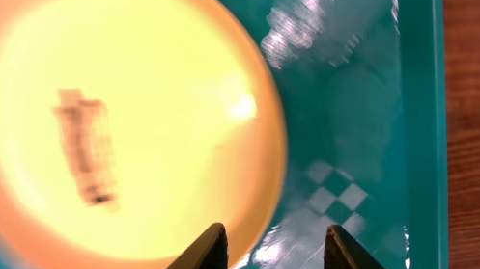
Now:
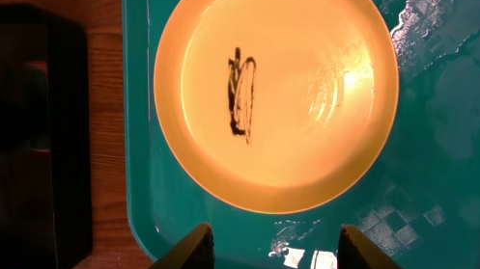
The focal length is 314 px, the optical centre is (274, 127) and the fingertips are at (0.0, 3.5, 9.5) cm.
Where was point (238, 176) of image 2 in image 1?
[112, 254]
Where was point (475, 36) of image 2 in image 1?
[364, 38]
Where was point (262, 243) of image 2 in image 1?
out of view
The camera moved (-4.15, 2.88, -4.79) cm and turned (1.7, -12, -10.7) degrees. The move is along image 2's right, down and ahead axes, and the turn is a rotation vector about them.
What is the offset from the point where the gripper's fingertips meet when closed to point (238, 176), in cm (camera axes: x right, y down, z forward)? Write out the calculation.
Same point in image 1: (112, 254)
Lens distortion: small
Corrected for the turn = (112, 254) rotated by (-1.7, 12, 10.7) degrees = (167, 229)
Disparity in x = 167 - 238 = -71 px
Pixels from centre = 167 - 274 = -107 px
Depth = (focal length * move right - pixels from centre * move ahead) / disparity = (314 * (-4.15) - (-107) * (-4.79)) / (-71) = (-1303.1 - 512.53) / (-71) = -1815.63 / (-71) = 25.6 cm
Right of the camera = (x - centre x) * depth / focal length = (238 - 274) * 25.6 / 314 = -2.9 cm
Down from the camera = (y - centre y) * depth / focal length = (176 - 127) * 25.6 / 314 = 4.0 cm
Offset = (right, down, depth) - fingertips = (-2.9, 4.0, 25.6) - (0.0, 3.5, 9.5) = (-2.9, 0.5, 16.1) cm
Between the fingers? no
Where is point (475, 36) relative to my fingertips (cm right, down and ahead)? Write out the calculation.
Same point in image 1: (364, 38)
Lens distortion: small
Corrected for the turn = (364, 38) rotated by (-1.7, 12, 10.7) degrees = (456, 66)
Disparity in y = 66 - 36 = 30 px
Pixels from centre = 66 - 127 = -61 px
Depth = (focal length * move down - pixels from centre * move ahead) / disparity = (314 * 2.88 - (-61) * (-4.79)) / 30 = (904.32 - 292.19) / 30 = 612.13 / 30 = 20.4 cm
Right of the camera: about 13.2 cm
Down from the camera: about -6.0 cm
Offset = (right, down, depth) - fingertips = (13.2, -6.0, 20.4) - (0.0, 3.5, 9.5) = (13.2, -9.5, 10.9) cm
Between the fingers? no
